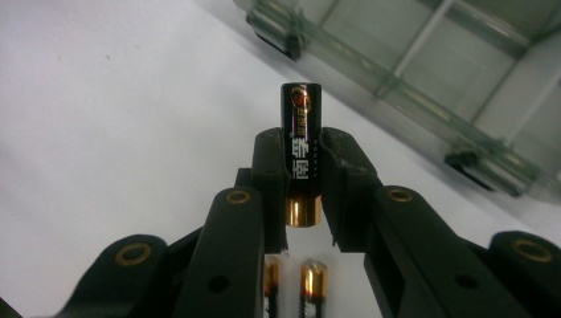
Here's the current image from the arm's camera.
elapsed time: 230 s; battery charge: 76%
Okay, how far behind the surface at (491,164) does the box near (463,85) sit in m? Just the number.
0.030
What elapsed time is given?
230 s
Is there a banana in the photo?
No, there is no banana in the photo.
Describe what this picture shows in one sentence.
A black robotic gripper holds a black and copper-coloured battery above a white surface, with two more batteries below it and a clear plastic container with compartments at the top right.
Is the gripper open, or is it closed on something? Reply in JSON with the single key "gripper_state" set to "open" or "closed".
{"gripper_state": "closed"}
